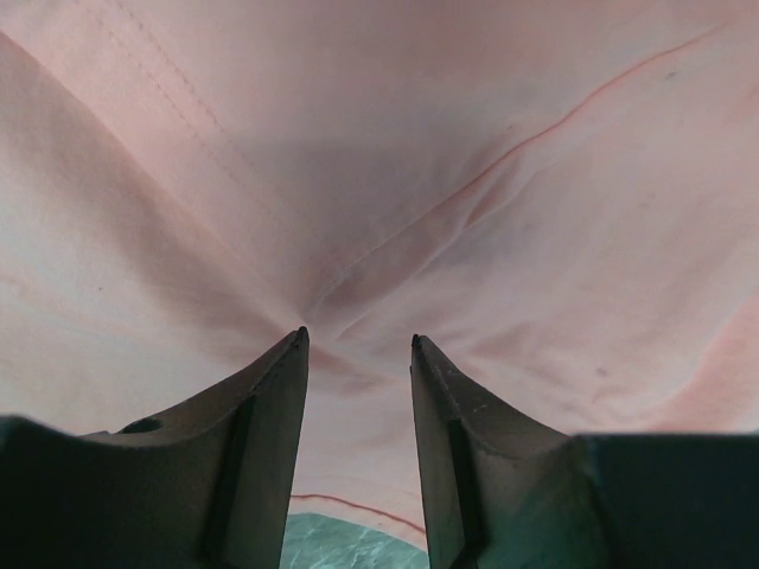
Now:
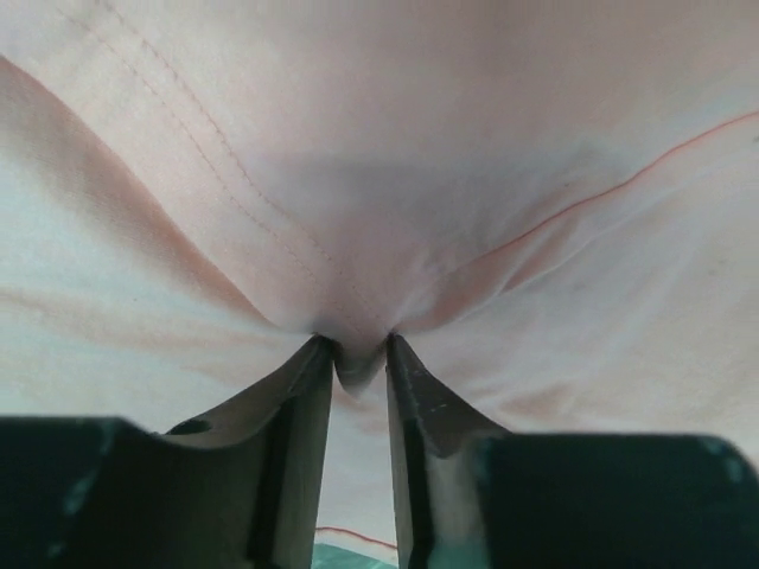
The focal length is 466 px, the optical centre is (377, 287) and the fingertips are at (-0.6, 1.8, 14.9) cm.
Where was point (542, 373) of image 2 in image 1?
[505, 314]
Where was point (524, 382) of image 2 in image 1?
[489, 324]
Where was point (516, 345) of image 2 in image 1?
[479, 287]
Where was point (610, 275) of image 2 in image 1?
[555, 212]
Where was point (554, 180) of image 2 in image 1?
[499, 122]
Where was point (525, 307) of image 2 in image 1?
[484, 249]
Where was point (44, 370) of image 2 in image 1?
[24, 350]
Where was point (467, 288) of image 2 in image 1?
[431, 232]
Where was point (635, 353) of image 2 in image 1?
[585, 287]
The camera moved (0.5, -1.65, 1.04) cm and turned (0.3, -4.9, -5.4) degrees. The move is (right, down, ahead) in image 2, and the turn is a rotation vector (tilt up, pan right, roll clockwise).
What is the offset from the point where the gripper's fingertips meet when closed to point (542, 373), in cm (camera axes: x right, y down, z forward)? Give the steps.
Same point in image 1: (505, 314)
Lens distortion: small
Without the rotation = (505, 314) rotated by (-0.3, 4.9, 5.4) degrees = (546, 331)
Parallax in y = 331 - 373 = -42 px
Pixels from centre = 331 - 287 = 44 px
Depth = (focal length · move down - pixels from centre · move ahead) / parallax = (466 · (-1.65) - 44 · 1.04) / (-42) = (-768.9 - 45.76) / (-42) = -814.66 / (-42) = 19.4 cm
Right of the camera = (x - centre x) · depth / focal length = (542 - 377) · 19.4 / 466 = 6.9 cm
Down from the camera = (y - centre y) · depth / focal length = (373 - 287) · 19.4 / 466 = 3.6 cm
Offset = (right, down, depth) - fingertips = (6.9, 3.6, 19.4) - (-0.6, 1.8, 14.9) = (7.5, 1.8, 4.5) cm
Between the fingers? no
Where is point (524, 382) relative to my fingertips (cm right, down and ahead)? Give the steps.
Same point in image 1: (489, 324)
Lens distortion: small
Without the rotation = (489, 324) rotated by (-0.3, 4.9, 5.4) degrees = (528, 340)
Parallax in y = 340 - 382 = -42 px
Pixels from centre = 340 - 287 = 53 px
Depth = (focal length · move down - pixels from centre · move ahead) / parallax = (466 · (-1.65) - 53 · 1.04) / (-42) = (-768.9 - 55.12) / (-42) = -824.02 / (-42) = 19.6 cm
Right of the camera = (x - centre x) · depth / focal length = (524 - 377) · 19.6 / 466 = 6.2 cm
Down from the camera = (y - centre y) · depth / focal length = (382 - 287) · 19.6 / 466 = 4.0 cm
Offset = (right, down, depth) - fingertips = (6.2, 4.0, 19.6) - (-0.6, 1.8, 14.9) = (6.8, 2.2, 4.7) cm
Between the fingers? no
